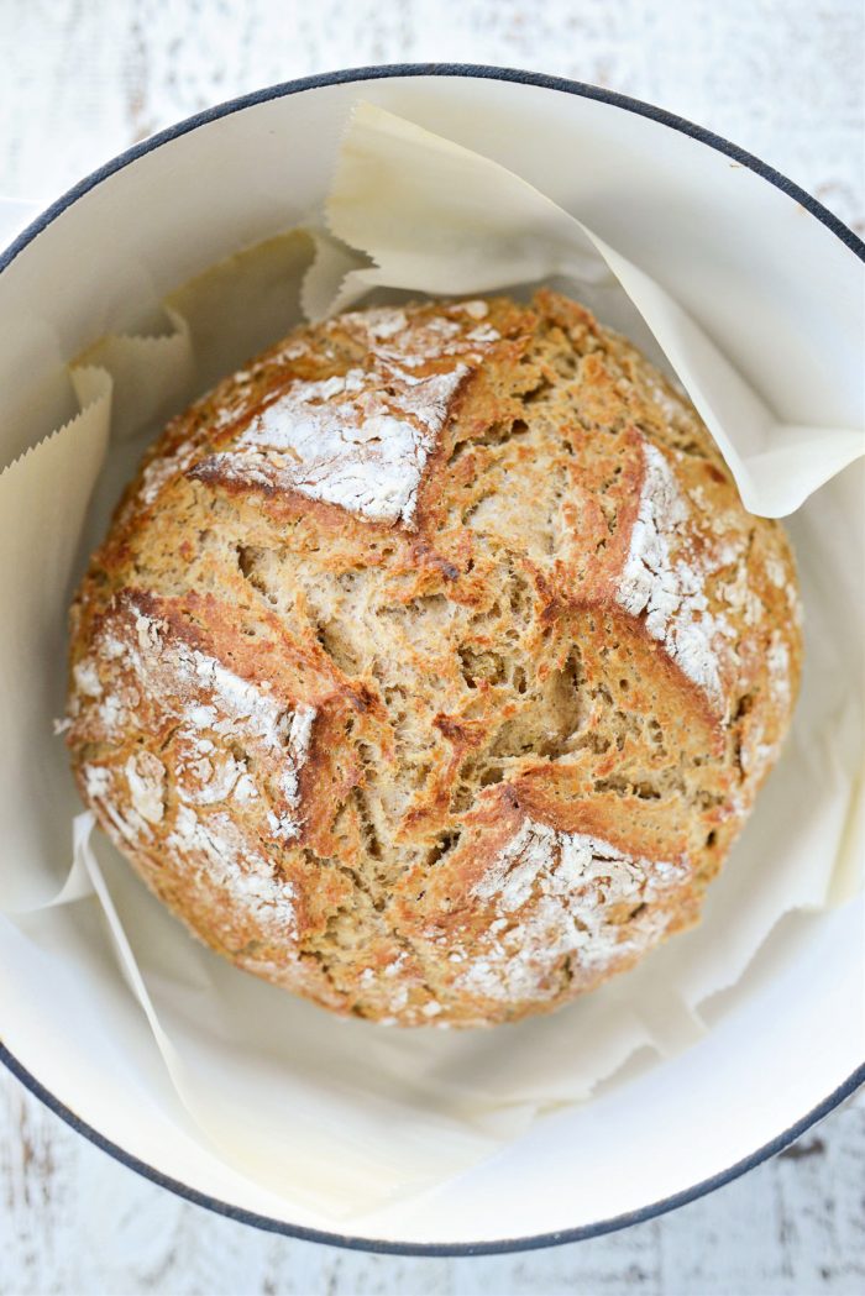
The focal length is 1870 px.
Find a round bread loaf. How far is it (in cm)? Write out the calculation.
Pixel: (436, 660)
Endpoints: (198, 934), (670, 386)
Apparent span = sqrt((670 - 198)^2 + (934 - 386)^2) = 723 px
Real span ≈ 19.5 cm
Distance = focal length * real span / apparent span = 1870 * 19.5 / 723 = 50.4 cm
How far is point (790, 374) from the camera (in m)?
0.528
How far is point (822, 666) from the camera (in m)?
0.570
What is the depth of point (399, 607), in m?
0.492
